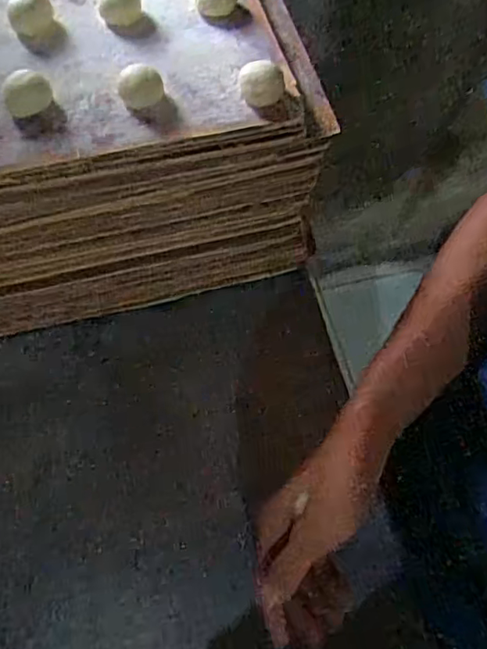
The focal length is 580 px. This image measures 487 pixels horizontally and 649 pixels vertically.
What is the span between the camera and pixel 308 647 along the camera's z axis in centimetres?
44.8

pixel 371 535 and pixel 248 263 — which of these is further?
pixel 248 263

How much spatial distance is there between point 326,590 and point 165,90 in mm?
386

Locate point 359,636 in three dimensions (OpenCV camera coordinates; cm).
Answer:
(8.2, 22.0, 44.7)

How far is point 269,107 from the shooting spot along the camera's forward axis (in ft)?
1.322

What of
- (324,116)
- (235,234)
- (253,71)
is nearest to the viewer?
(253,71)

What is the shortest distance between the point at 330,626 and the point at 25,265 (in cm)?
36.0

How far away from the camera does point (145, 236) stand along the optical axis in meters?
0.481

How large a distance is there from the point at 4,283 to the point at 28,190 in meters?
0.121

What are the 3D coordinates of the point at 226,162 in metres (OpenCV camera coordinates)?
(-0.013, -0.122, 0.424)

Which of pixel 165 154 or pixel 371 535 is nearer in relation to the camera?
pixel 165 154

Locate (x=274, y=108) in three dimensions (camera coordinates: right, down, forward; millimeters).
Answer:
(22, -156, 404)

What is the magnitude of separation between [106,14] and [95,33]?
0.017 m

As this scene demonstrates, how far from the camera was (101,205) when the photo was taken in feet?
1.403

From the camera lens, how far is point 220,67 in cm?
41.9

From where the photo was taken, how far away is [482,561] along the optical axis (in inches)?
17.31

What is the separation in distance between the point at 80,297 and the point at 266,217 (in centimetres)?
18.6

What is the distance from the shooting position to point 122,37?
1.395 feet

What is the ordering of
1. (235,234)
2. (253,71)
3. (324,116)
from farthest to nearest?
(235,234) → (324,116) → (253,71)

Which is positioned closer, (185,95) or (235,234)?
(185,95)

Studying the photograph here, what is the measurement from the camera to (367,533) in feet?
1.523

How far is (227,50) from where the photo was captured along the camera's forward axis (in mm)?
430

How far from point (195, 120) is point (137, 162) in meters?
0.050
